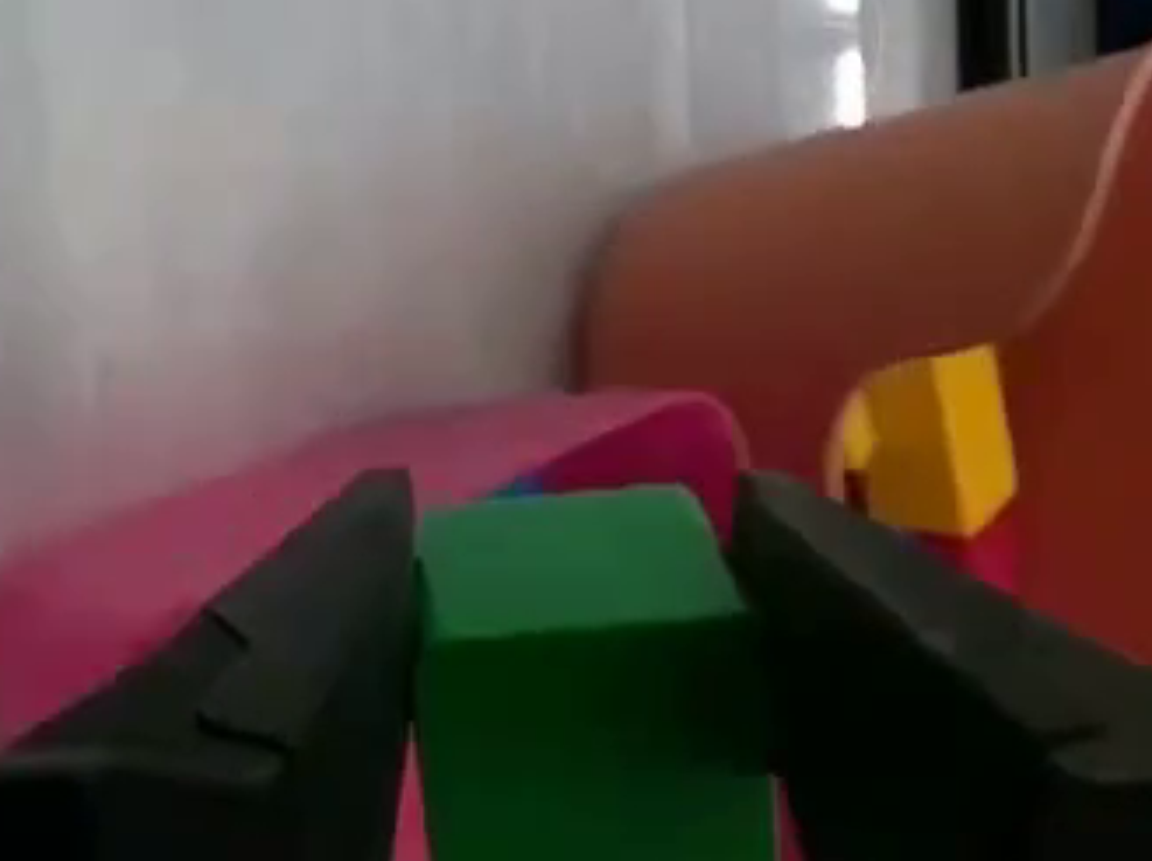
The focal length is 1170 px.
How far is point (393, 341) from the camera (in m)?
0.242
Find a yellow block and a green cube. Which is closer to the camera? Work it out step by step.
Yellow block: at (936, 481), depth ≈ 30.0 cm
Green cube: at (586, 698), depth ≈ 8.9 cm
Comparison: 8.9 < 30.0
Closer to the camera: green cube
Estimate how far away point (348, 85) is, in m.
0.232
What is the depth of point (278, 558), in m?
0.088
